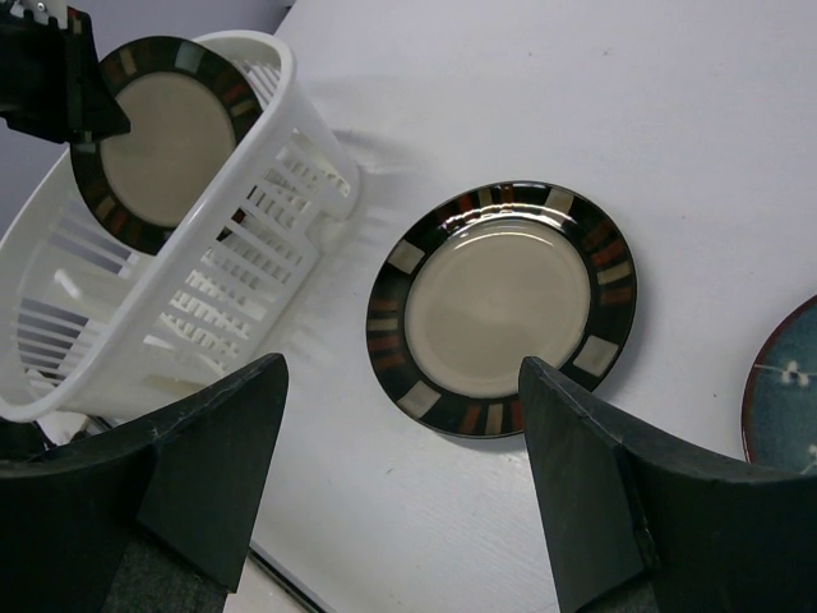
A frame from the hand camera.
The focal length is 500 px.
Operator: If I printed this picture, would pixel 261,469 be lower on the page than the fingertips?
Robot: Yes.
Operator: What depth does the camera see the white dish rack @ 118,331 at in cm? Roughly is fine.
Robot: The white dish rack is at a depth of 38 centimeters.
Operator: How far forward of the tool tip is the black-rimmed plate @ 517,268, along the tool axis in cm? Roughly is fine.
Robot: The forward distance from the fingertips along the tool axis to the black-rimmed plate @ 517,268 is 20 centimeters.
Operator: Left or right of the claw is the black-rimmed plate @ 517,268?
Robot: Relative to my fingers, the black-rimmed plate @ 517,268 is on my right.
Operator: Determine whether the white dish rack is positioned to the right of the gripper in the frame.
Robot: no
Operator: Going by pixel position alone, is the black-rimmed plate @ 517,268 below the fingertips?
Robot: No.
